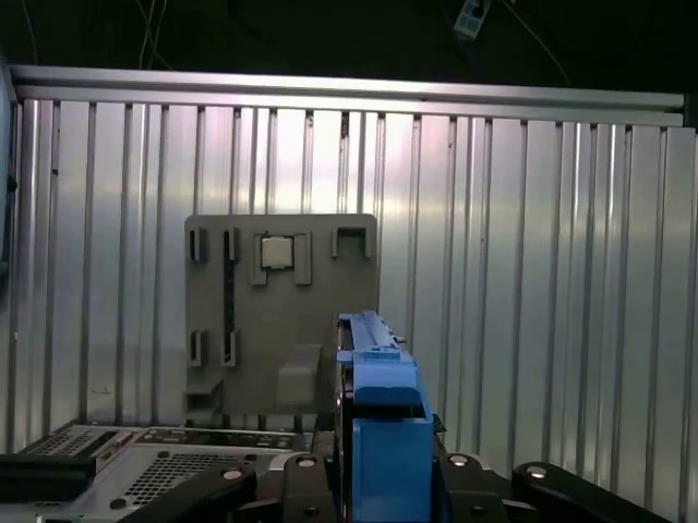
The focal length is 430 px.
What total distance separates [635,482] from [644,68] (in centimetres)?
133.7

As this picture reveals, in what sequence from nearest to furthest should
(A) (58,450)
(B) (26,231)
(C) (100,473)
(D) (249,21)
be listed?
(C) (100,473)
(A) (58,450)
(B) (26,231)
(D) (249,21)

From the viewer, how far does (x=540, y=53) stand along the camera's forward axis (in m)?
1.313

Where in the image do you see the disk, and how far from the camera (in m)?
(375, 414), 0.115 m

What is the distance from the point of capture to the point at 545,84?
131.5 cm

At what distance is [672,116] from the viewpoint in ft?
1.588

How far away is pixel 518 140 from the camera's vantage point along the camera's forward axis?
48.5 cm

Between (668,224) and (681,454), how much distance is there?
262mm

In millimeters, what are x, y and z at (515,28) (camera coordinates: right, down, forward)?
(516, -727, 1309)

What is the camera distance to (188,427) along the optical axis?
0.474m

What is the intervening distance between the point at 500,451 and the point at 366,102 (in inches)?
16.49

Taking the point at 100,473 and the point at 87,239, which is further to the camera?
the point at 87,239

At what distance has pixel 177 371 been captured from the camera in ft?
1.570

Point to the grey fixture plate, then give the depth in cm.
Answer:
(281, 305), 47.1 cm

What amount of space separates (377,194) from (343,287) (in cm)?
11.1

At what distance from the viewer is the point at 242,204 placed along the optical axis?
0.479m

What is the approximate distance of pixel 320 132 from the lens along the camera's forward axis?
480 mm

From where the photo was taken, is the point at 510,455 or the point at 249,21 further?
the point at 249,21

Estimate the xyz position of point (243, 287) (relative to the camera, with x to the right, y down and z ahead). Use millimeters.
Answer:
(-111, 22, 470)
